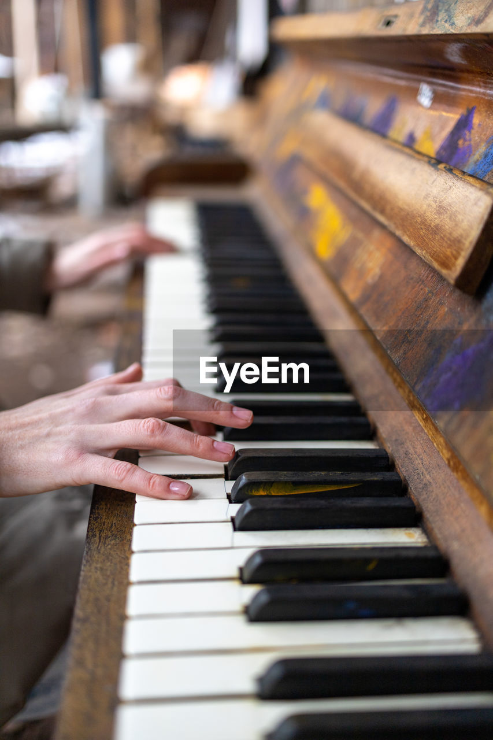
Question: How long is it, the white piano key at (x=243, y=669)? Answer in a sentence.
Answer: The maximum extent of the white piano key at (x=243, y=669) is roughly 5.8 inches.

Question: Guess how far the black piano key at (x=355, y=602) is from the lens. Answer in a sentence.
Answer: The camera is separated from the black piano key at (x=355, y=602) by 15.4 inches.

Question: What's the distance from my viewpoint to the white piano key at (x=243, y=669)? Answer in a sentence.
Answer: From where the picture was taken, the white piano key at (x=243, y=669) is about 14.6 inches away.

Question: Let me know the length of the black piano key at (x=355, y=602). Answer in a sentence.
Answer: The object referred to as the black piano key at (x=355, y=602) is roughly 3.7 inches long.

